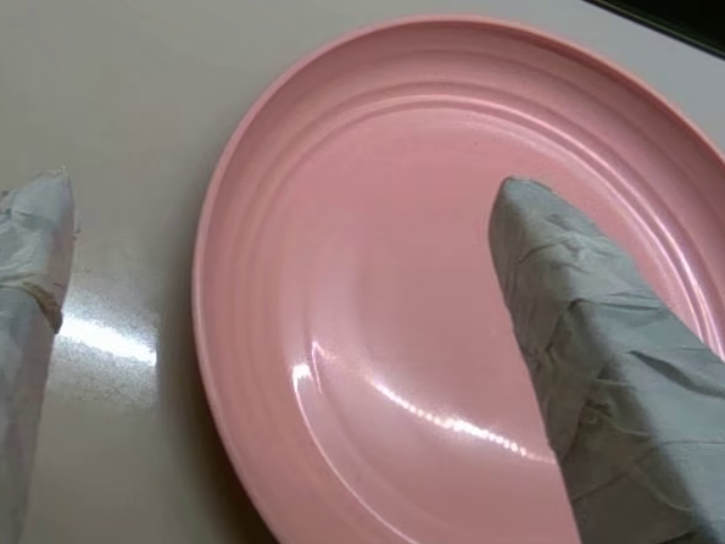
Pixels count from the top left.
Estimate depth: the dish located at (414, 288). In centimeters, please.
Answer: 24.5
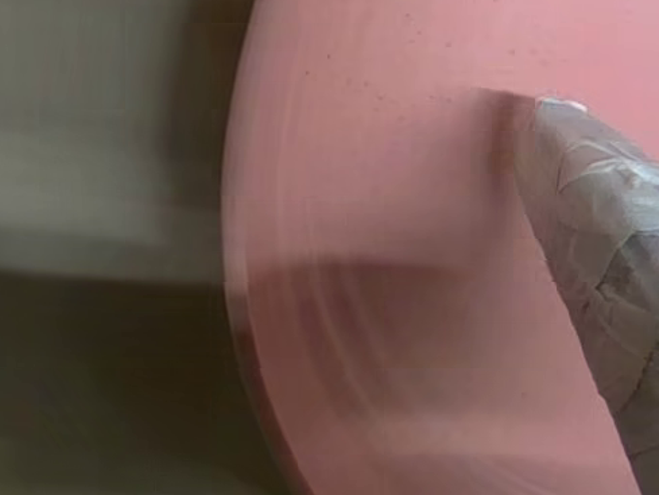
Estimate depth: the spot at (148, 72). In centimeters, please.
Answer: 12.5
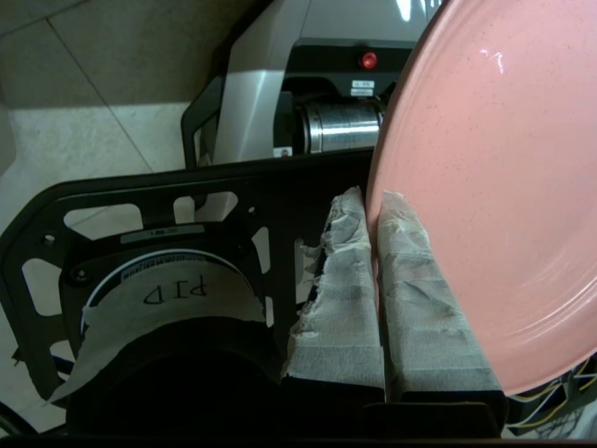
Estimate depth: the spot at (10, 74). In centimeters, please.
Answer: 71.0
